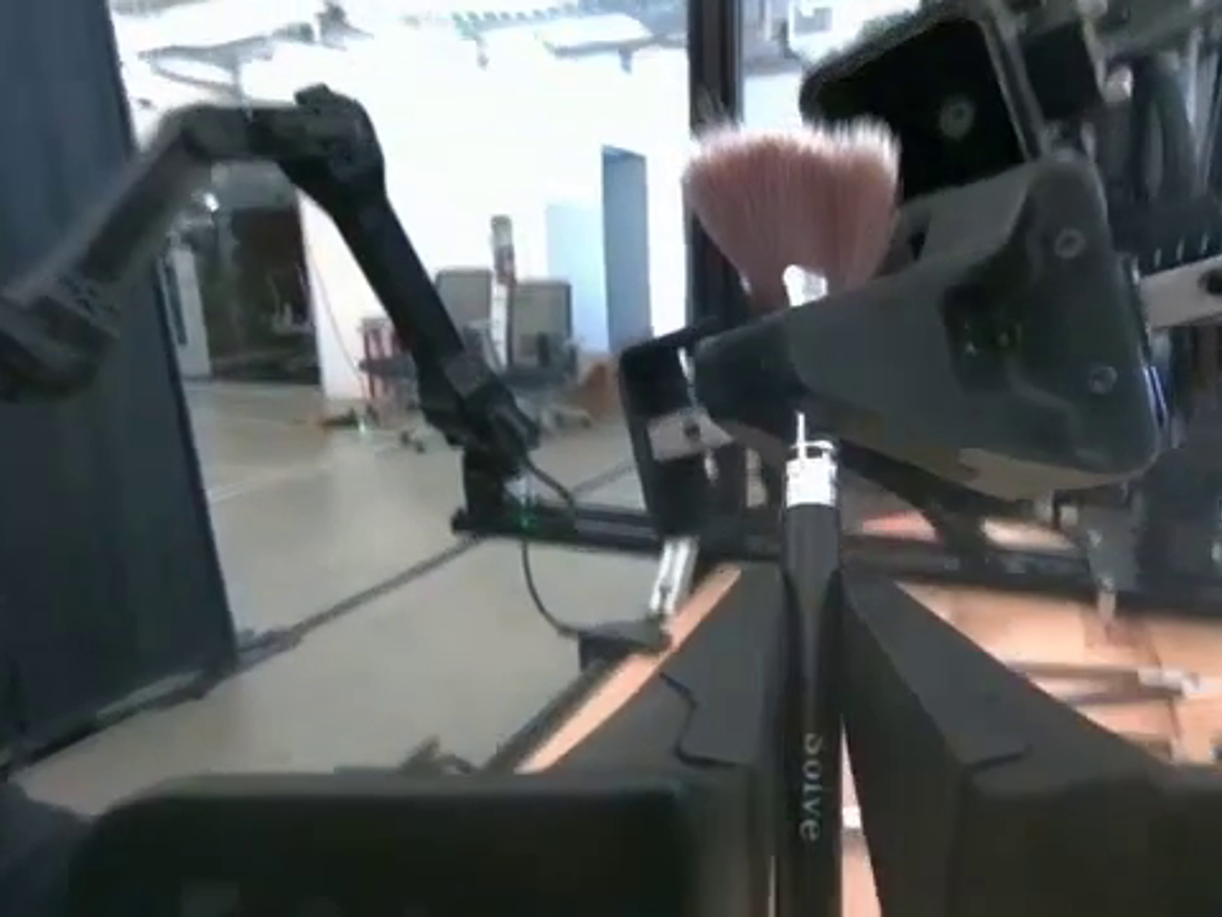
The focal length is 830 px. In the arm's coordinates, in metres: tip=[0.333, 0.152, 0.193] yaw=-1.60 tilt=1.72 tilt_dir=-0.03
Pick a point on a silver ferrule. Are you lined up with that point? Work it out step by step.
Silver ferrule: at (805, 477)
Going straight down, the gripper lands at: (813, 605)
Gap right in the picture ≈ -0.001 m
Gap up in the picture ≈ 0.005 m
Picture right, in the arm's axes = (cos(yaw), sin(yaw)) = (cos(-1.60), sin(-1.60)) = (-0.029, -1.000)
Picture up, in the arm's axes = (-sin(yaw), cos(yaw)) = (1.000, -0.029)
Move = gap right * picture right + gap up * picture up = -0.001 * (-0.029, -1.000) + 0.005 * (1.000, -0.029) = (0.005, 0.001) m
Goal = tip + move = (0.333, 0.152) + (0.005, 0.001) = (0.338, 0.153) m
Distance to move = sqrt(0.005^2 + 0.001^2) = 0.005 m
Lined up (within 0.02 m)? 0.005 < 0.02, so yes
